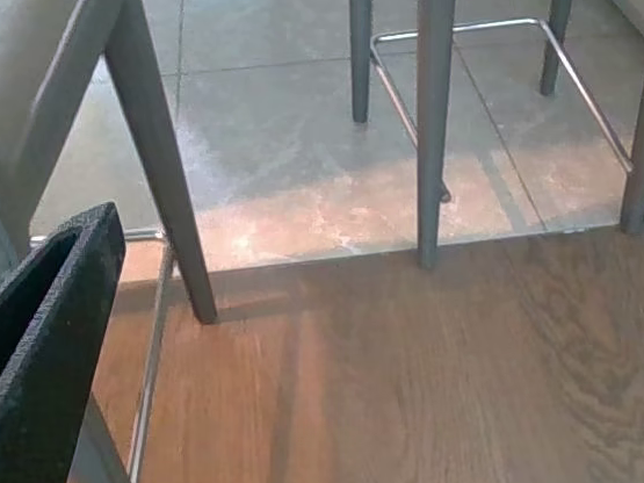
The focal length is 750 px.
What's the camera's distance to the surface at (450, 290)? Answer in a sentence. That's 1.10 meters.
From this vantage point, how far off is the surface at (338, 92)? Answer in a sentence. I'd say 1.50 meters.
What's the length of the vector from the surface at (593, 303) to the surface at (338, 92)? Tell me briefly. approx 0.68 meters
Depth-wise, the surface at (135, 171) or the surface at (186, 57): which comes first? Tell me briefly. Looks like the surface at (135, 171).
So how far away from us is the surface at (593, 303) in this picture? Tell me briefly. Depth: 1.07 meters.
Is the gap between the camera and the surface at (257, 89) smaller than 3.4 meters? Answer yes or no. yes
